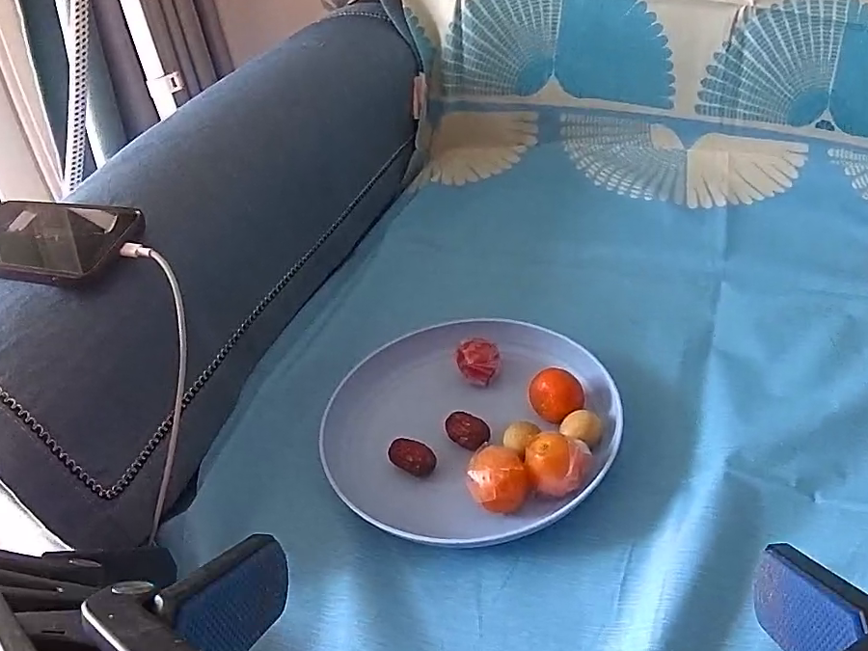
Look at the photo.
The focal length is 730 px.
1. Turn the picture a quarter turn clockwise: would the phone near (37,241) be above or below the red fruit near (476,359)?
above
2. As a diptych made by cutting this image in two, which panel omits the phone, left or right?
right
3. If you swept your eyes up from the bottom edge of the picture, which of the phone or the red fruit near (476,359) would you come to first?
the red fruit
